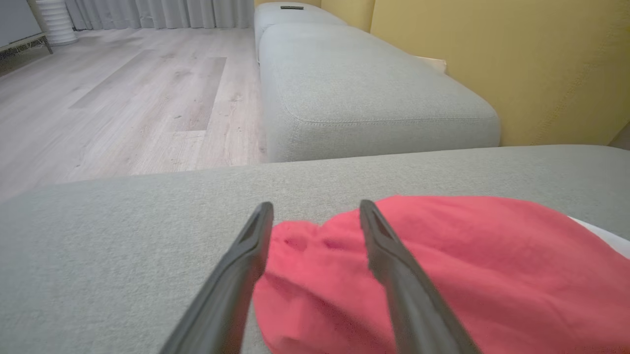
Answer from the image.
(1) From the camera, how far is pixel column 361, row 65?
Options: 19 cm | 35 cm | 65 cm
Solution: 65 cm
(2) How far is pixel column 460, row 204 from pixel column 184, row 269?
Options: 13 cm | 55 cm | 34 cm | 21 cm
Solution: 21 cm
(3) What is the distance between the camera and pixel column 184, row 269?
Options: 18 cm | 49 cm | 30 cm | 80 cm
Solution: 18 cm
(4) I need to know which of pixel column 132, row 154 and pixel column 82, row 335 is farther from the camera.
Options: pixel column 132, row 154 | pixel column 82, row 335
Solution: pixel column 132, row 154
(5) Who's farther from the camera here, pixel column 225, row 309 or pixel column 145, row 218?
Options: pixel column 145, row 218 | pixel column 225, row 309
Solution: pixel column 145, row 218
(6) Estimate the distance between the camera and pixel column 460, row 204.
Options: 17 cm | 9 cm | 4 cm | 2 cm
Solution: 17 cm
(7) Next, the distance between pixel column 82, row 335 and pixel column 361, row 65.
Options: 120 cm | 202 cm | 72 cm
Solution: 72 cm
